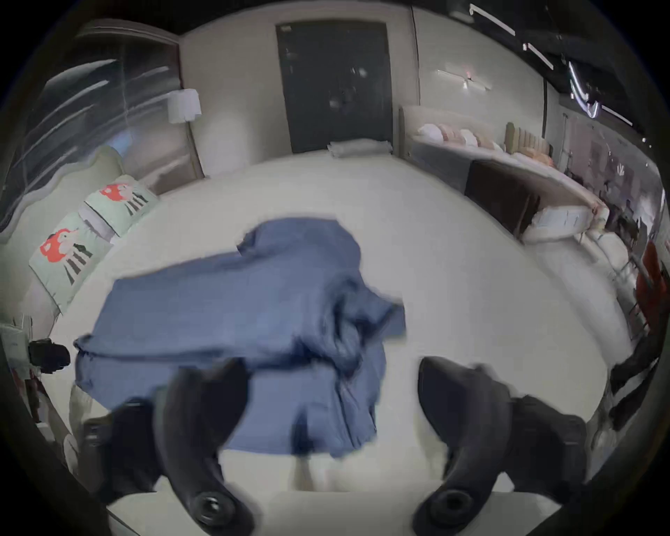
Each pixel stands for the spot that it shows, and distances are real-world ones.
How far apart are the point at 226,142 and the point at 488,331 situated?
307.0 centimetres

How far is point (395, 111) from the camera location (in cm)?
212.5

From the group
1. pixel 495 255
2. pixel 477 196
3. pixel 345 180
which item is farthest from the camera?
pixel 477 196

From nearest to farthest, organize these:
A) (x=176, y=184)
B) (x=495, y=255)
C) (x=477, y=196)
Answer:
(x=495, y=255) → (x=477, y=196) → (x=176, y=184)

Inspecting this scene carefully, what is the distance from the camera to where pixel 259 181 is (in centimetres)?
71.0

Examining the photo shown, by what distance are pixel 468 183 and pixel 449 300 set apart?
1656 mm

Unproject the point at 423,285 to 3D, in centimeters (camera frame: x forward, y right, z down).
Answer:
(25.5, 12.2, 2.3)

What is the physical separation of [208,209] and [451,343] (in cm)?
72.4

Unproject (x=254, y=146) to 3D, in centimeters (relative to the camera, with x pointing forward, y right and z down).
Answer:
(220.3, -108.5, -164.6)

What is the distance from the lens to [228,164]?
2259mm

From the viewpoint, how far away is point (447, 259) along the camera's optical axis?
29.1 centimetres

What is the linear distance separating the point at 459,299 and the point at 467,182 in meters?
1.66

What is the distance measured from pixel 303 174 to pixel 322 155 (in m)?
0.40

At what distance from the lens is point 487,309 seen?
0.21 meters

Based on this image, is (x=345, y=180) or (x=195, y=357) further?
(x=345, y=180)

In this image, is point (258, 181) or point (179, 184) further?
point (179, 184)

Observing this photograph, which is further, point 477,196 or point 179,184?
point 179,184

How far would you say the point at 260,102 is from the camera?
183.1 centimetres

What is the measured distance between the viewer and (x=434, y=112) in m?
1.97

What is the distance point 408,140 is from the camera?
220.9 centimetres

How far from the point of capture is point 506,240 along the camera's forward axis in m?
0.32

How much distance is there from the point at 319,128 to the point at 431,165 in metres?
1.52

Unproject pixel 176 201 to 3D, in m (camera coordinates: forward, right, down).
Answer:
(0.771, -0.823, -0.347)
